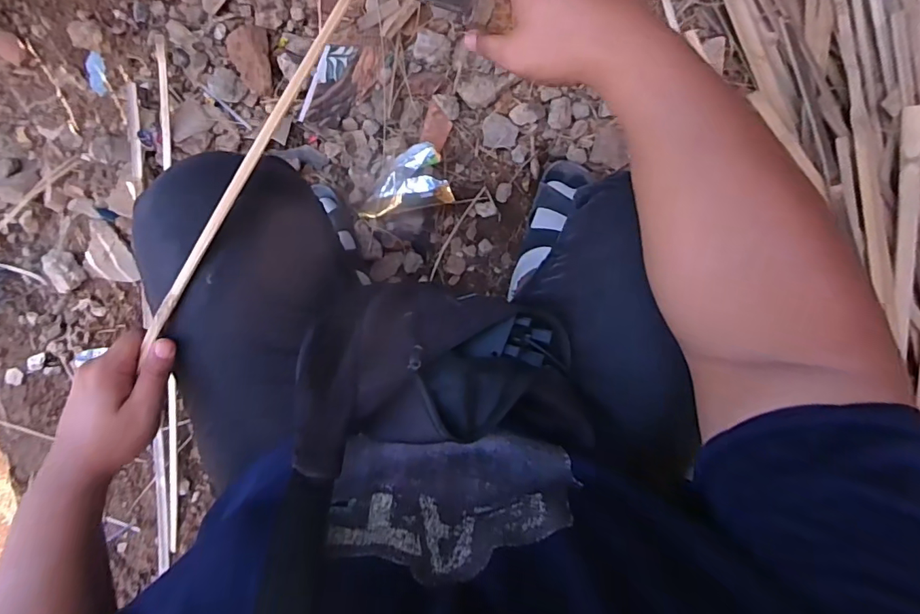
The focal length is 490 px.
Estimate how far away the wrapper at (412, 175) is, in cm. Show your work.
Endpoints: (358, 212), (453, 193)
Actual size ≈ 14.8 cm
Size in pixels = √((453 − 358)² + (212 − 193)²) = 97 px
Depth = focal length × actual size ÷ size in pixels = 490 × 14.8 ÷ 97 = 74.8 cm
